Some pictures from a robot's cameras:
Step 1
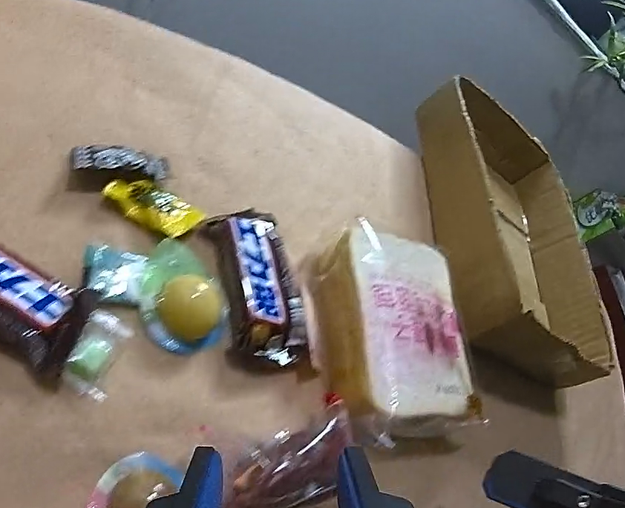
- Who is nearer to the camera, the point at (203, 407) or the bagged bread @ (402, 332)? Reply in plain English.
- The point at (203, 407), it seems.
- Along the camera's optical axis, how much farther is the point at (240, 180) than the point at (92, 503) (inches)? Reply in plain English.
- That's about 4.7 in.
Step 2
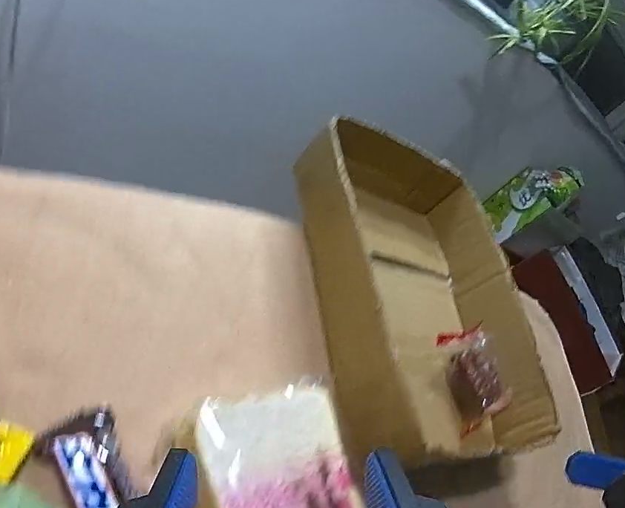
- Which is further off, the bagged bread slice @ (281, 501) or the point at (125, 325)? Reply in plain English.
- The point at (125, 325) is the more distant one.
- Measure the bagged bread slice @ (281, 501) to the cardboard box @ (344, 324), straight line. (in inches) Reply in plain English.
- 4.7 in
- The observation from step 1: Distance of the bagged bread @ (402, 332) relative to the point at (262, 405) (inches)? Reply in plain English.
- Close to 2.9 in.
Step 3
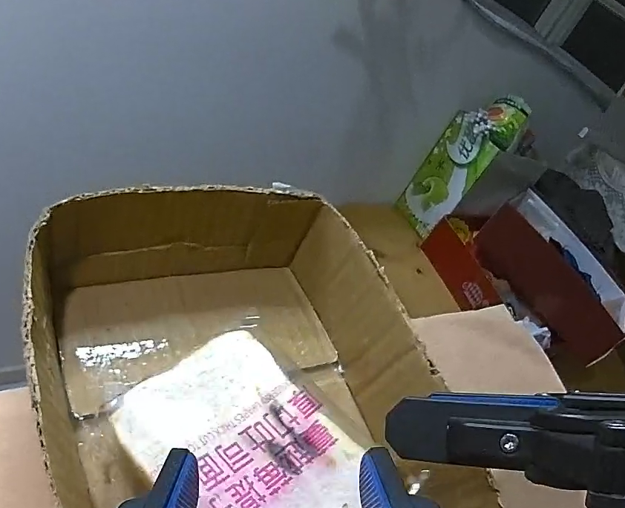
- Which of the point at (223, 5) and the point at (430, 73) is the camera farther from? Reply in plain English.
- It's the point at (430, 73).
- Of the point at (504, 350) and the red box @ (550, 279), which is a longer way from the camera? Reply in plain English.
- That would be the red box @ (550, 279).
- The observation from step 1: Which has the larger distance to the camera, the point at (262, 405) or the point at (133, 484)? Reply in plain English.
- The point at (262, 405) is further.
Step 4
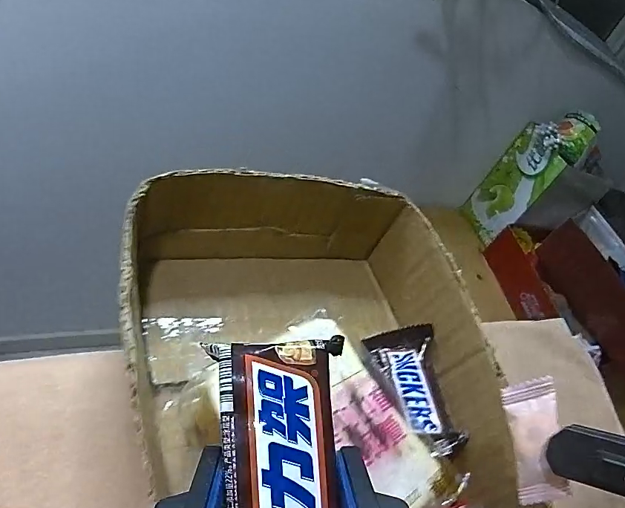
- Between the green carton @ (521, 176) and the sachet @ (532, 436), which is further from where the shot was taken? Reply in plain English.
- The green carton is the farther one.
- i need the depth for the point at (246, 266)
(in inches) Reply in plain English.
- It's 10.5 in away.
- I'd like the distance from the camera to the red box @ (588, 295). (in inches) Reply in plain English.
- Around 26.5 in.
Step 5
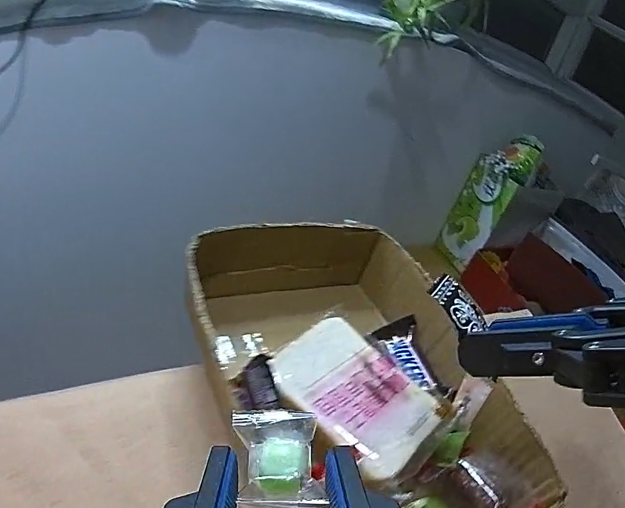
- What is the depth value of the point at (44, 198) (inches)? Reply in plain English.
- It's 21.1 in away.
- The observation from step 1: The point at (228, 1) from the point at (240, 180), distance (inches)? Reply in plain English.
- Close to 20.9 in.
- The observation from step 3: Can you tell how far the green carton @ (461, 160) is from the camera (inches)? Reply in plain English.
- Roughly 30.2 in from the viewpoint.
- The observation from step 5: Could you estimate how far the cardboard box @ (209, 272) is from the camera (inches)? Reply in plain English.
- Looks like 12.8 in.
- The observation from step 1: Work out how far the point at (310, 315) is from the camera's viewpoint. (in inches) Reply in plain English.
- I'd estimate 9.0 in.
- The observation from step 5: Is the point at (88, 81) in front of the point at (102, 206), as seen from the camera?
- yep
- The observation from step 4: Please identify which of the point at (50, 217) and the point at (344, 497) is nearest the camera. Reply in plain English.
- The point at (344, 497) is nearer.
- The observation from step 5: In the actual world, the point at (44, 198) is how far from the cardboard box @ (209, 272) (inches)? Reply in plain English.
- Estimated: 14.5 in.
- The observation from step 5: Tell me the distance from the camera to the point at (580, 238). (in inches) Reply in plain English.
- That's 34.4 in.
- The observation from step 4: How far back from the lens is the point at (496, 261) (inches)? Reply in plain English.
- Close to 31.1 in.
